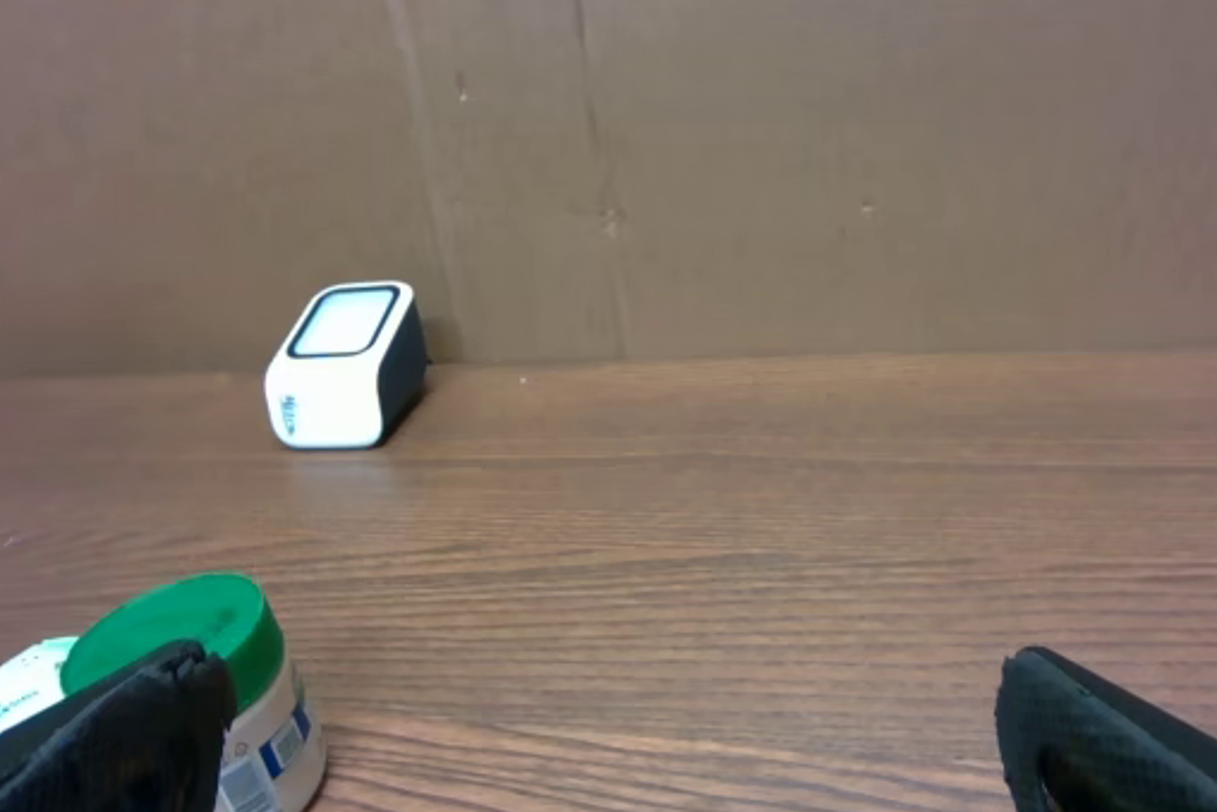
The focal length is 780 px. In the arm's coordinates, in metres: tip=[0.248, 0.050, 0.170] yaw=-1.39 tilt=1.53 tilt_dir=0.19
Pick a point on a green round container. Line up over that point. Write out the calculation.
Green round container: at (212, 607)
Spot straight below the gripper: below the image
Offset right in the image ≈ -0.163 m
Offset up in the image ≈ 0.144 m
Image right, in the arm's axes = (cos(yaw), sin(yaw)) = (cos(-1.39), sin(-1.39)) = (0.180, -0.984)
Image up, in the arm's axes = (-sin(yaw), cos(yaw)) = (0.984, 0.180)
Move = offset right × image right + offset up × image up = -0.163 × (0.180, -0.984) + 0.144 × (0.984, 0.180) = (0.112, 0.186) m
Goal = tip + move = (0.248, 0.050) + (0.112, 0.186) = (0.360, 0.236) m
Distance to move = √(0.112² + 0.186²) = 0.217 m
Lined up before moving (within 0.02 m)? 0.217 ≥ 0.02, so no
